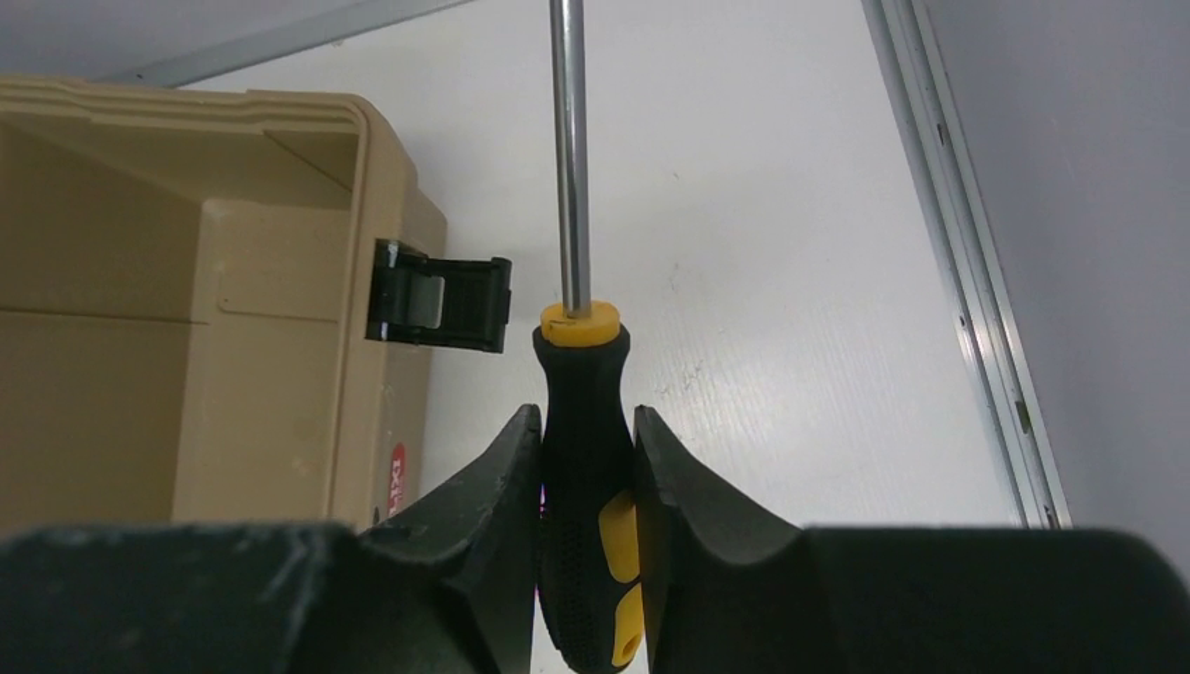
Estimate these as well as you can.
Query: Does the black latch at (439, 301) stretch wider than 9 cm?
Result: no
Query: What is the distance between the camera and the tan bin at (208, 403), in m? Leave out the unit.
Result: 0.470
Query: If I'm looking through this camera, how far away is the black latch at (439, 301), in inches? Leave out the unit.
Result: 13.2
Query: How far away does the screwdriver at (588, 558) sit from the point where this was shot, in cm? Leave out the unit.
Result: 13.2
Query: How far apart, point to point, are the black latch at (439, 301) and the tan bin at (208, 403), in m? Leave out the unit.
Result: 0.266
